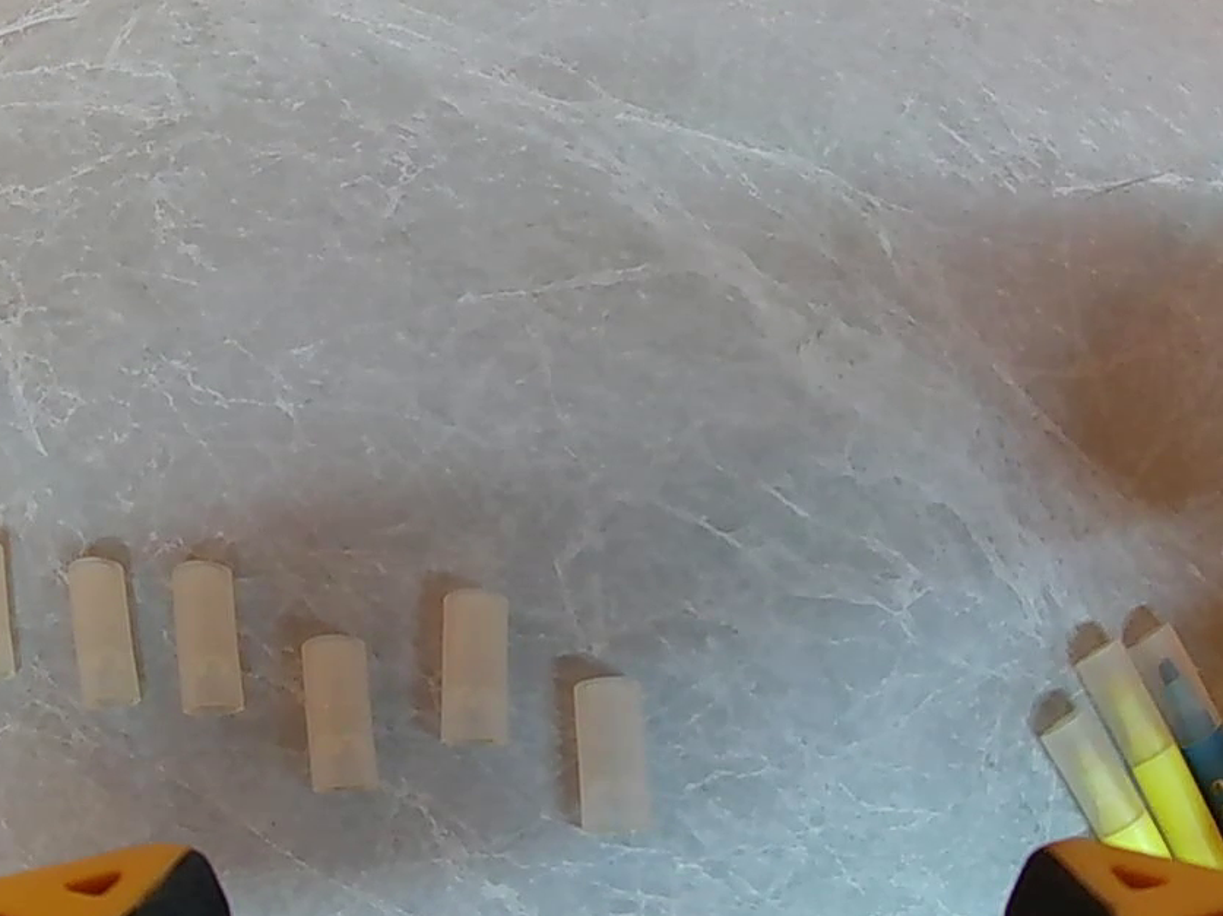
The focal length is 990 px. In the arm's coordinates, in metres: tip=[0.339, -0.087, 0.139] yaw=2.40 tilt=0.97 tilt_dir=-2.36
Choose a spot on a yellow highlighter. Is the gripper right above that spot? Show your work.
Yellow highlighter: pixel (1106, 672)
Going straight down, the gripper lands at: (505, 883)
Gap right in the image ≈ 0.164 m
Gap up in the image ≈ 0.043 m
Image right, in the arm's axes = (cos(yaw), sin(yaw)) = (cos(2.40), sin(2.40)) = (-0.737, 0.675)
Image up, in the arm's axes = (-sin(yaw), cos(yaw)) = (-0.675, -0.737)
Move = gap right × image right + gap up × image up = 0.164 × (-0.737, 0.675) + 0.043 × (-0.675, -0.737) = (-0.150, 0.079) m
New position = tip + move = (0.339, -0.087) + (-0.150, 0.079) = (0.189, -0.008) m
Length of the move = √((-0.150)² + 0.079²) = 0.170 m
Lined up (within 0.02 m)? 0.170 ≥ 0.02, so no
